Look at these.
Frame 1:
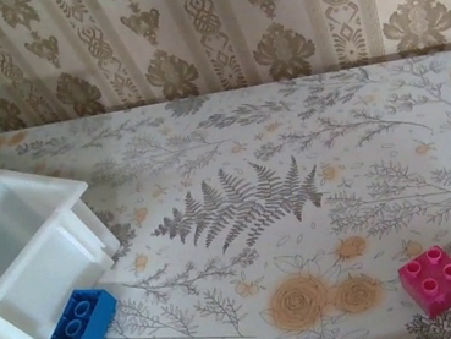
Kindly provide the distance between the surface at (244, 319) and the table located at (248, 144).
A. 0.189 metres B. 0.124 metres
A
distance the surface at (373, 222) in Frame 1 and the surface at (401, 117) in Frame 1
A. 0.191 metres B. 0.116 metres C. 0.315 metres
B
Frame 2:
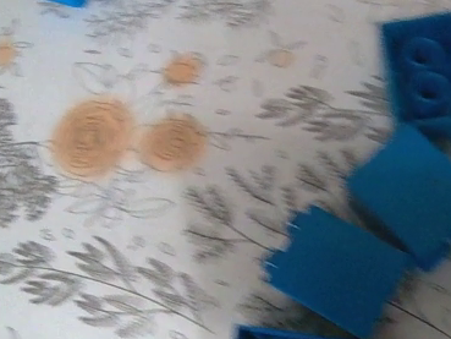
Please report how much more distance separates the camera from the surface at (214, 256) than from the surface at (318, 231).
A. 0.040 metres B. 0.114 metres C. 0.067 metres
A
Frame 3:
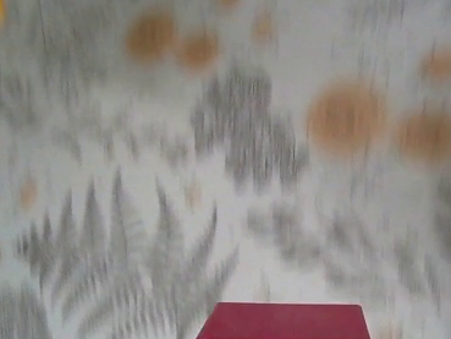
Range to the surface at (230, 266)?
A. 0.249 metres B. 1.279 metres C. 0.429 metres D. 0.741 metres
A
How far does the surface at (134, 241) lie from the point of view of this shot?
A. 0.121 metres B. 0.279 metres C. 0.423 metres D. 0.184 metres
B
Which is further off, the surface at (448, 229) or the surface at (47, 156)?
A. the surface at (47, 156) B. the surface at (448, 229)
A
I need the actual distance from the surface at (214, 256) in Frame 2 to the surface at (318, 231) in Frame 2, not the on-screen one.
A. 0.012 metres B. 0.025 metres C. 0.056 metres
C
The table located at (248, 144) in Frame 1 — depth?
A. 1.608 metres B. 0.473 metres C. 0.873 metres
B
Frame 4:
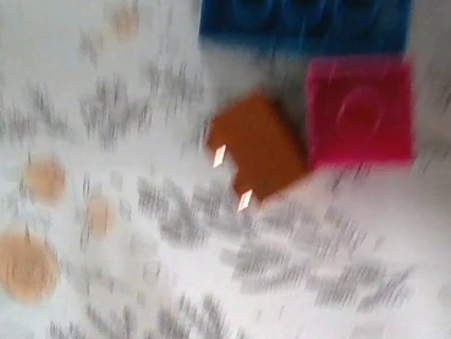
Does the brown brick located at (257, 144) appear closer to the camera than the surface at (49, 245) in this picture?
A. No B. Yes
B
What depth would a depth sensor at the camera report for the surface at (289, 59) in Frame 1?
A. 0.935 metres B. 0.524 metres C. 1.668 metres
B
